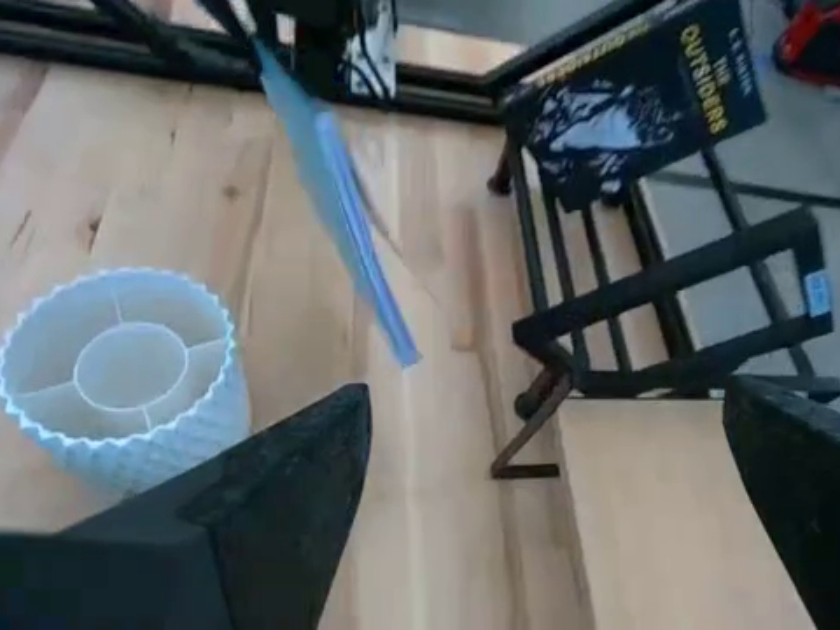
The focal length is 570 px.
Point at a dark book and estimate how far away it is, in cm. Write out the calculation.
Position in the image: (650, 95)
Edges: (529, 149), (747, 47)
Span in pixels = sqrt((747 - 529)**2 + (149 - 47)**2) = 241 px
True span ~ 20.9 cm
Depth = focal length * true span / span in pixels = 570 * 20.9 / 241 = 49.4 cm
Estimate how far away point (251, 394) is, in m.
0.451
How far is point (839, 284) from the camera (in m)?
2.200
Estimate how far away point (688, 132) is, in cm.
53.4
